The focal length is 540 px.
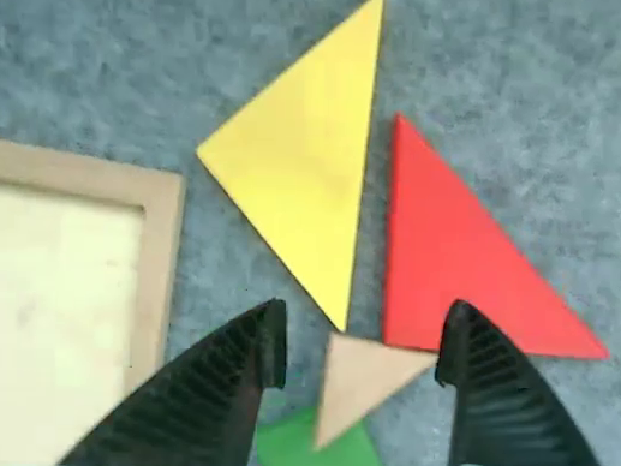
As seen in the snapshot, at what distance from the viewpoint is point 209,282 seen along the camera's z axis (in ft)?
0.57

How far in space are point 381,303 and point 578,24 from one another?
0.10m

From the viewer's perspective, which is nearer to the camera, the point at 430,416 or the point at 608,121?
the point at 608,121

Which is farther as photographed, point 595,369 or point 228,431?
point 595,369

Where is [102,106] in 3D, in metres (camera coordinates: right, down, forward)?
(-0.063, -0.038, 0.163)

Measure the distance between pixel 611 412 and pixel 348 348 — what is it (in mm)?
91

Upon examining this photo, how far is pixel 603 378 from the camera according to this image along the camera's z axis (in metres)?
0.18

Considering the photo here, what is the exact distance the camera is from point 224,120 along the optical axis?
0.16 meters

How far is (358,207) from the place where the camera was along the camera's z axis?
0.16m

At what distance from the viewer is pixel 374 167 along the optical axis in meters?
0.17

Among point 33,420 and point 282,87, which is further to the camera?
point 33,420

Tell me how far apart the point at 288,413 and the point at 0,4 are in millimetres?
154

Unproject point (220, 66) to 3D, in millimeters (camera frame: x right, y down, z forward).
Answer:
(-27, -49, 160)

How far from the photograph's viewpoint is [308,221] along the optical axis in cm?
16.1

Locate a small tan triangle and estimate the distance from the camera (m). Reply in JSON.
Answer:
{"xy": [359, 382], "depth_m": 0.166}

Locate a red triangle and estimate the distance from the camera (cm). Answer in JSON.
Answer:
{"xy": [455, 263], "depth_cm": 16.1}

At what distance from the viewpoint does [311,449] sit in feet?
0.57

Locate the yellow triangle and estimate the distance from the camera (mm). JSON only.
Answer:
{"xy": [306, 167], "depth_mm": 158}

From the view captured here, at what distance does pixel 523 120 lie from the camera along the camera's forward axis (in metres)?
0.16
